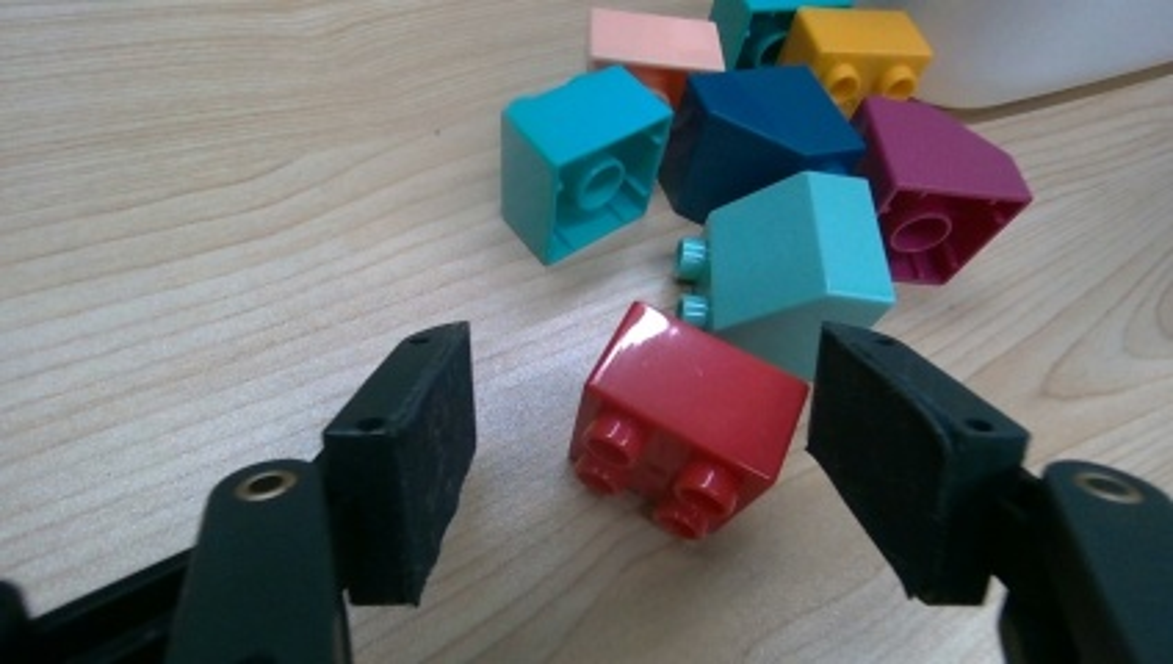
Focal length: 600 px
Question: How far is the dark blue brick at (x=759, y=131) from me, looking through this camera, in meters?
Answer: 0.127 meters

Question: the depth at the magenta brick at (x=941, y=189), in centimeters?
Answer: 12.4 centimeters

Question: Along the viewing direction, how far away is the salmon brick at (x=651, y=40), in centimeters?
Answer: 13.9 centimeters

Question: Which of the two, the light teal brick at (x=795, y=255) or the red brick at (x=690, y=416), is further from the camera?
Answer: the light teal brick

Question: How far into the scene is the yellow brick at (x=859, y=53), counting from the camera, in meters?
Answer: 0.147 meters

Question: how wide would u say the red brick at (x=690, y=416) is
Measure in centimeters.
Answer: 3.1 centimeters

